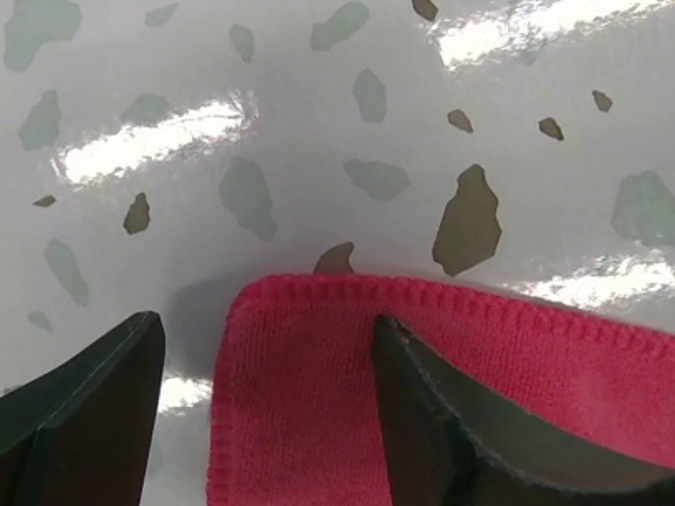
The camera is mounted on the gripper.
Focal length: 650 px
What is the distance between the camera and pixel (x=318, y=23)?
About 0.139 m from the camera.
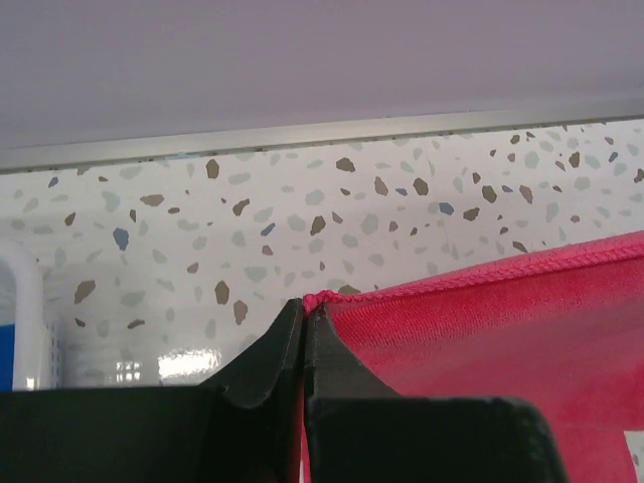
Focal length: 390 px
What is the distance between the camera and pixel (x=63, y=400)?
About 0.033 m from the camera.
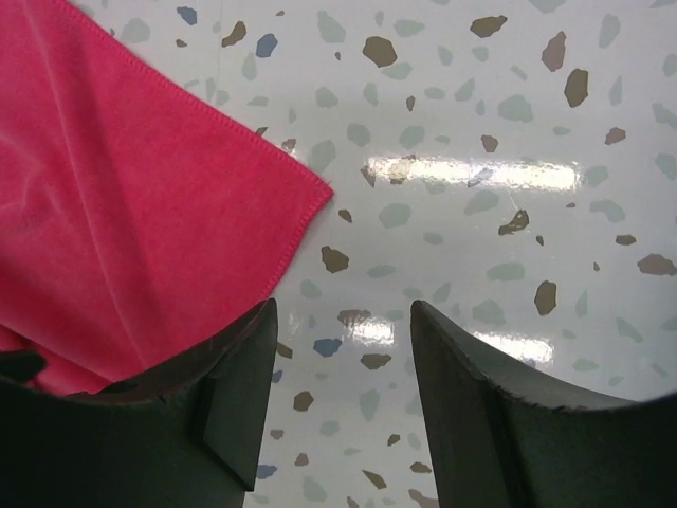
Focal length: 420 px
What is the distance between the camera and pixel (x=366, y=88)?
About 0.249 m from the camera.
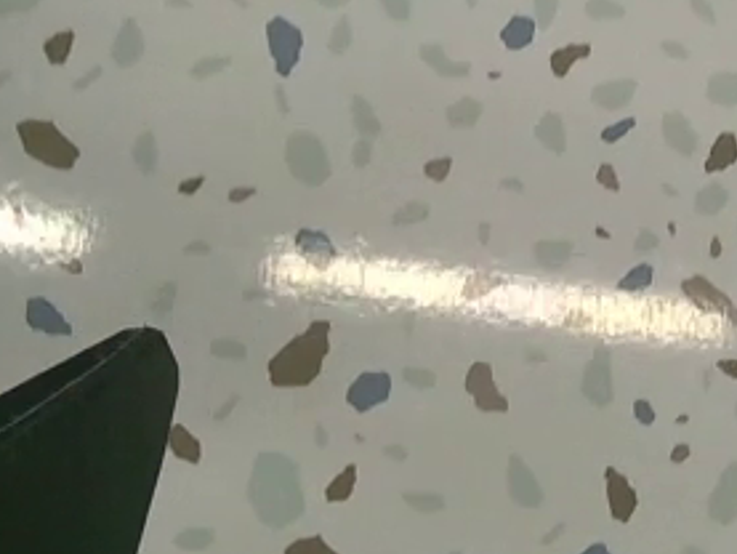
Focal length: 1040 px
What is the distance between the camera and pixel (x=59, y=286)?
About 0.346 m from the camera.
